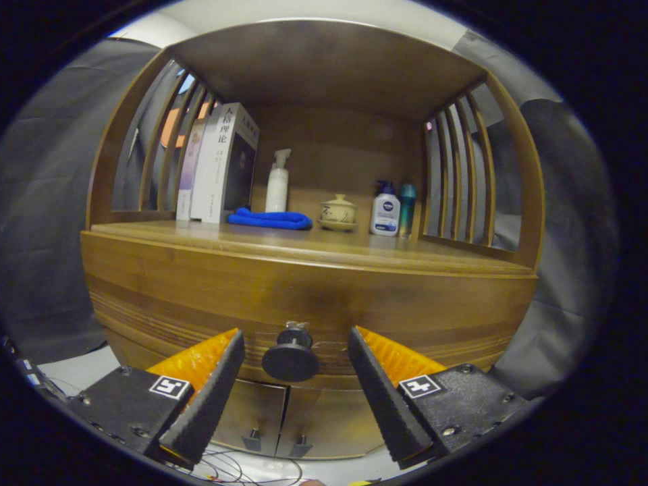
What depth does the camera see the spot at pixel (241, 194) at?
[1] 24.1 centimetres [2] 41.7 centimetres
[2]
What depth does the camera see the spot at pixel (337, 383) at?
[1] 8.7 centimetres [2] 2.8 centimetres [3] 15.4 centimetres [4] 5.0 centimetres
[3]
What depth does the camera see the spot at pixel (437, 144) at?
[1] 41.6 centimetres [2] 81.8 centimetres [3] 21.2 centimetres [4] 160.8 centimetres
[1]
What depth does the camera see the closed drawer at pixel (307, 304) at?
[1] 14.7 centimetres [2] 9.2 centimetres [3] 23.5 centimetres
[1]
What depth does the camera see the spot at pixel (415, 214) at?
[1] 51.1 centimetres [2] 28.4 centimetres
[1]
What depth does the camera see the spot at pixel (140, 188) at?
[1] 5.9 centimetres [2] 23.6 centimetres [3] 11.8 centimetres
[2]
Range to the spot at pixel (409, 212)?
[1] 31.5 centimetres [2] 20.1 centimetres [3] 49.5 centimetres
[3]
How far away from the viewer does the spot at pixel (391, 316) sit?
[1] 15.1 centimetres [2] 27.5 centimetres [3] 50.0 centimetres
[1]
